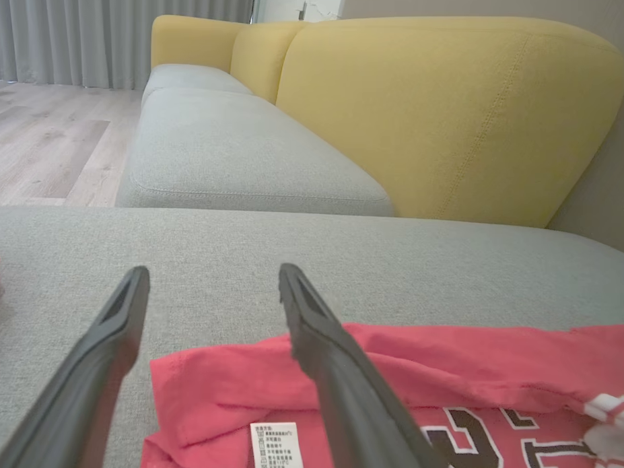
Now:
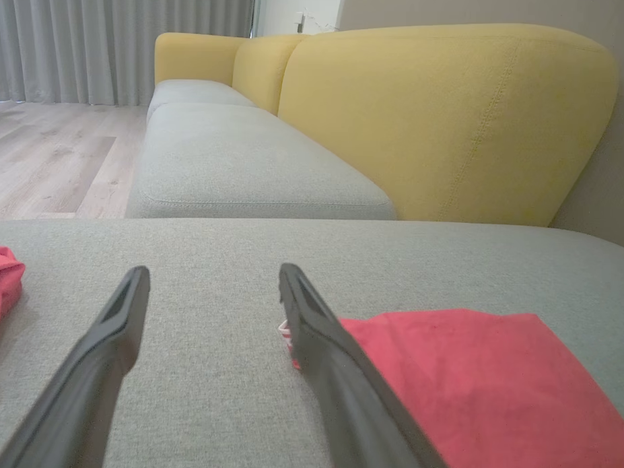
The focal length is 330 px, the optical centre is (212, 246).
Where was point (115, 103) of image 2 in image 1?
[110, 86]
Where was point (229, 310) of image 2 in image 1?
[220, 310]
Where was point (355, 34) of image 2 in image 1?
[358, 22]
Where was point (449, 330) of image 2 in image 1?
[452, 339]
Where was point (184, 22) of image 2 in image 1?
[183, 5]
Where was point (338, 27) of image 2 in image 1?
[341, 16]
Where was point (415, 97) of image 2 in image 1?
[418, 91]
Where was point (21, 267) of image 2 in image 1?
out of view
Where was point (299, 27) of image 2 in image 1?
[301, 15]
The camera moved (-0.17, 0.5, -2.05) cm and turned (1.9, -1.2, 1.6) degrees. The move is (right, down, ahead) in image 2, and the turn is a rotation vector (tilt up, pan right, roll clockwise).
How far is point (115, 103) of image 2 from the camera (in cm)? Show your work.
In image 1: (110, 86)
Lens distortion: small
Corrected for the turn = (110, 86) rotated by (-1.9, 1.2, -1.6) degrees = (115, 103)
Parallax in x = 115 − 115 = 0 px, too small to triangulate
Depth ≈ 352.2 cm
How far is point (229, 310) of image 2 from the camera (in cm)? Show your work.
In image 1: (220, 310)
Lens distortion: small
Corrected for the turn = (220, 310) rotated by (-1.9, 1.2, -1.6) degrees = (229, 321)
Parallax in y = 321 − 310 = 11 px
Pixels from centre = 321 − 246 = 75 px
Depth = (focal length × move down − pixels from centre × move ahead) / parallax = (330 × 0.5 − 75 × (-2.05)) / 11 = (165 − (-153.75)) / 11 = 318.75 / 11 = 29.0 cm
